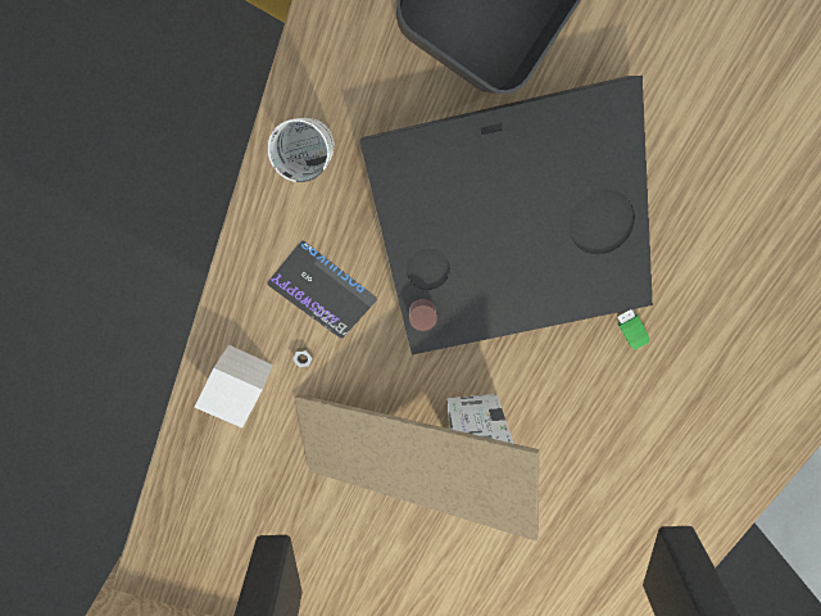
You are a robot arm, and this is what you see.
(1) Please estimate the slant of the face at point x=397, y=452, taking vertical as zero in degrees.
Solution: 61 degrees.
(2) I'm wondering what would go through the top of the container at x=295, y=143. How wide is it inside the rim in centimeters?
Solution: 4.1 cm.
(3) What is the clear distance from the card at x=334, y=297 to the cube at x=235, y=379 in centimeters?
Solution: 6.4 cm.
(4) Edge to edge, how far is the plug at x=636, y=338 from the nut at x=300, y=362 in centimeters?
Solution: 28.7 cm.
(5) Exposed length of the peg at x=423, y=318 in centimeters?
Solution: 1.5 cm.
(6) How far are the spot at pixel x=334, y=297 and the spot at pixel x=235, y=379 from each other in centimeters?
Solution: 11.2 cm.
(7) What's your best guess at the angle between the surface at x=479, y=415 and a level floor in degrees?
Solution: 90 degrees.
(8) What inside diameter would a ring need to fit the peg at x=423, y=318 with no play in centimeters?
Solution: 2.3 cm.
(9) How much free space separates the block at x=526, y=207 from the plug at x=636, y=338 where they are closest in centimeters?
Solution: 1.1 cm.
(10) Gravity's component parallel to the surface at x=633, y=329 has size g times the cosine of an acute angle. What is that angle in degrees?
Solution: 89 degrees.
